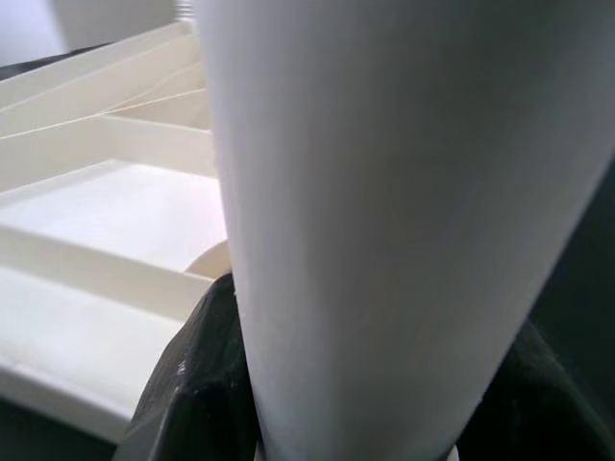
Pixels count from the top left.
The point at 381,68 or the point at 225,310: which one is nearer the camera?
the point at 381,68
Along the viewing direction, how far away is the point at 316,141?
1.9in
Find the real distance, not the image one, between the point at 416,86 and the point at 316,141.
0.5in
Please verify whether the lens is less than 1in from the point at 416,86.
nope
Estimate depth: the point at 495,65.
1.6in
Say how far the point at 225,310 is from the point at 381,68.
1.7in
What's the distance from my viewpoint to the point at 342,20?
1.6in
